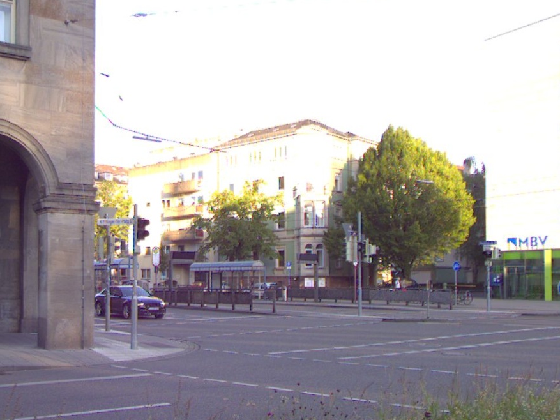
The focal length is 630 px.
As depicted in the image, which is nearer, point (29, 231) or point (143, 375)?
point (143, 375)

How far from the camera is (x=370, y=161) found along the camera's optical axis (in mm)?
60529

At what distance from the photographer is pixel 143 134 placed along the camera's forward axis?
31909mm

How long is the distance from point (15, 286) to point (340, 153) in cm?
5587

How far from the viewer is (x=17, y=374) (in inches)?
404

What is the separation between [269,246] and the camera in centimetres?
6470

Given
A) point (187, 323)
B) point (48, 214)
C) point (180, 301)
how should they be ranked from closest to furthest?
1. point (48, 214)
2. point (187, 323)
3. point (180, 301)

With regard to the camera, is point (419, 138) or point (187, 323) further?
point (419, 138)

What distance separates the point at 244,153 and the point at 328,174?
949 cm

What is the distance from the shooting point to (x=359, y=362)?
1262cm

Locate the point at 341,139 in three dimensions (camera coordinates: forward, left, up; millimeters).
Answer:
(70525, -6181, 7128)

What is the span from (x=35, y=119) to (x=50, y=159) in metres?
0.95

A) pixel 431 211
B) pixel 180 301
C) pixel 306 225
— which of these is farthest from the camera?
pixel 306 225

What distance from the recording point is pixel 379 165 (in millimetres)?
59738

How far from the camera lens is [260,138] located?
68.8 m

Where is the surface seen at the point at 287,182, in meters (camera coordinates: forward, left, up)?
(66.63, -0.55, 2.69)

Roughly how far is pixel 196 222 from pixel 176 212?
39.9 feet

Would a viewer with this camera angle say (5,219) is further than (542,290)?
No

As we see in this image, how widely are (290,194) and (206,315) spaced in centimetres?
3993

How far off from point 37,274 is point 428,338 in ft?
34.1

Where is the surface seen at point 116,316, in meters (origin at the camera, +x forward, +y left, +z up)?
(26.21, 7.01, -4.38)

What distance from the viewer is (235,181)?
70630 mm

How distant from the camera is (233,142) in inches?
2790
